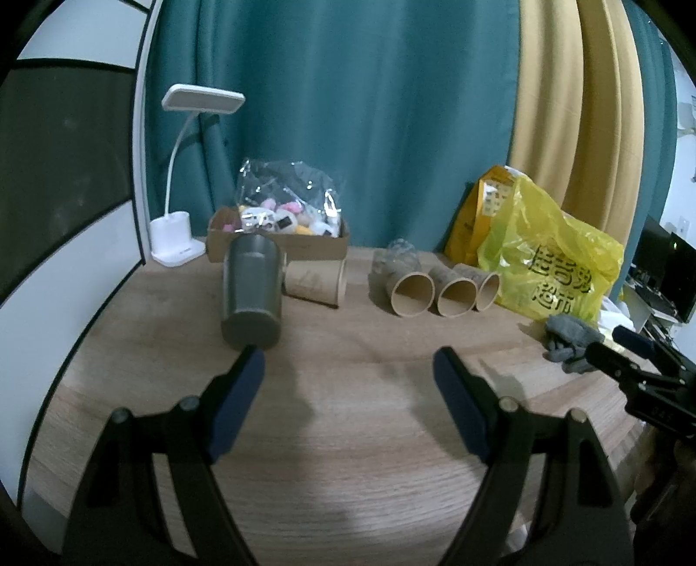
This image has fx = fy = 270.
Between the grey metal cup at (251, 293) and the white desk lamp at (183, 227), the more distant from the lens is the white desk lamp.
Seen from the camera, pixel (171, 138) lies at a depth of 390 mm.
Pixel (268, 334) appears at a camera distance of 287 mm.
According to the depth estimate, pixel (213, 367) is 267 mm from the camera.
